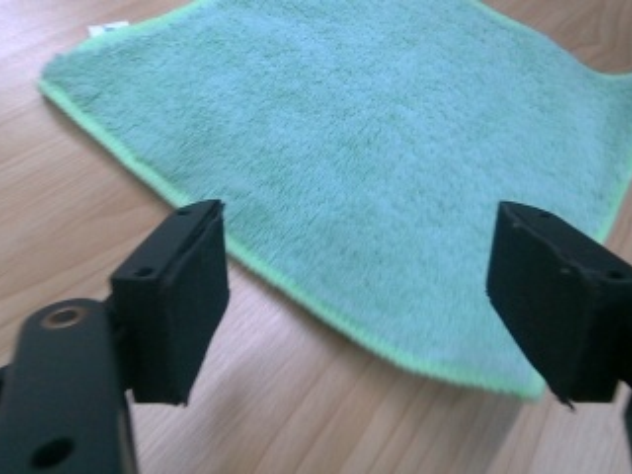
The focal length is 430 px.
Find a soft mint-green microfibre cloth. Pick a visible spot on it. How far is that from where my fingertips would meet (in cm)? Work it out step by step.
Where the fingertips would meet: at (370, 244), depth ≈ 11.2 cm
Soft mint-green microfibre cloth: at (362, 117), depth ≈ 22.0 cm
Ahead = object depth − fingertip depth = 22.0 − 11.2 = 10.8 cm
Right of the fingertips ≈ 0.6 cm
Down from the fingertips ≈ -6.3 cm
Distance = √(ahead² + right² + down²) = √(10.8² + 0.6² + (-6.3)²) = 12.5 cm
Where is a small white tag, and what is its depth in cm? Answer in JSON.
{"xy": [97, 30], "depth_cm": 22.0}
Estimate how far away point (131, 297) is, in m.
0.072
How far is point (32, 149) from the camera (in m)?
0.178
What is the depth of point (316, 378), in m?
0.151
